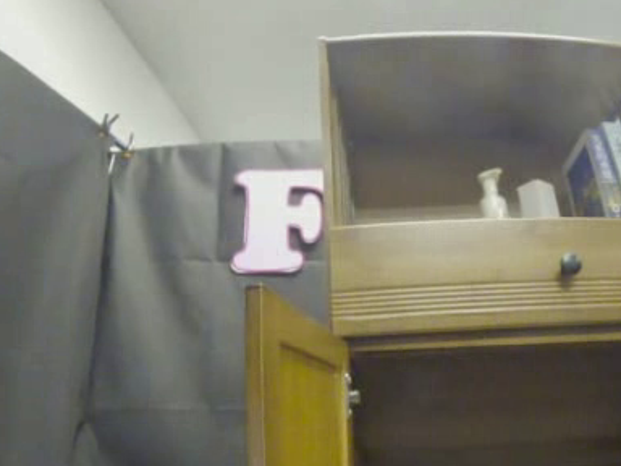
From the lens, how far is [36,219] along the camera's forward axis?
4.172 ft

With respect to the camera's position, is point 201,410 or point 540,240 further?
point 201,410

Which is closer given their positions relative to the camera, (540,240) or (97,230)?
(540,240)

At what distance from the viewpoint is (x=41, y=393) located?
104.7 cm

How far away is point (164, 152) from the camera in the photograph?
5.689ft

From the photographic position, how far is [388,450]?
89.0 centimetres

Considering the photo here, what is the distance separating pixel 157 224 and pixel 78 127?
19.77 inches

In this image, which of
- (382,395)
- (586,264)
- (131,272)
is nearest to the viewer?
(586,264)

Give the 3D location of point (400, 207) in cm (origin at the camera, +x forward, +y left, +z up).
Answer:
(118.6, -20.4, 7.0)

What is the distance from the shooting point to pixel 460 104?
1122 mm

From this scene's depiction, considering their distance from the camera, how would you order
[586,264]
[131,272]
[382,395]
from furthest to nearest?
[131,272] → [382,395] → [586,264]

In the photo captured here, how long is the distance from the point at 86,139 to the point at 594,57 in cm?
148.4

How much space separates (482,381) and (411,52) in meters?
0.770

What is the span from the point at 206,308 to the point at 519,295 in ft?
3.091

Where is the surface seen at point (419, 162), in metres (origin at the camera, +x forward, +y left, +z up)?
(1.211, -0.254, 0.198)

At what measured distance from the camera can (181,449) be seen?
116.5cm

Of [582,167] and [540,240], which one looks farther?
[582,167]

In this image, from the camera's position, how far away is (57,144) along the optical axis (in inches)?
57.58

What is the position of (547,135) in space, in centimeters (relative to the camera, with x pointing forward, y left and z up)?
(115.7, -55.9, 30.1)

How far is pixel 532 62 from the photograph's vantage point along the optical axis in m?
0.994

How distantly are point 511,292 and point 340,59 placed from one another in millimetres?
685

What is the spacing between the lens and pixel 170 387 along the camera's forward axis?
4.099ft

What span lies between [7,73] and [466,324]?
1.483 meters
